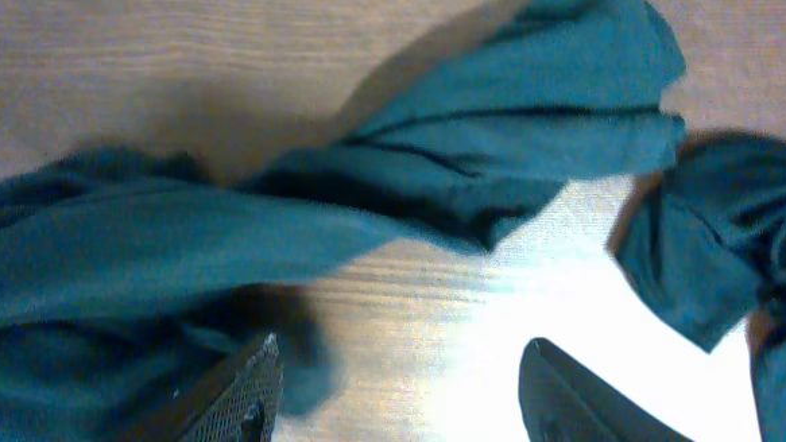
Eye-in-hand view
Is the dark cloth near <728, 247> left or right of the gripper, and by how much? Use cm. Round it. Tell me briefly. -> Probably 22 cm right.
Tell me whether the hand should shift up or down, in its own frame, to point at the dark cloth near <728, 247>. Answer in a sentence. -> The gripper should go down.
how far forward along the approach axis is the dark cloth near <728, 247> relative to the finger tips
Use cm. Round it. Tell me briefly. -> The dark cloth near <728, 247>: 18 cm.
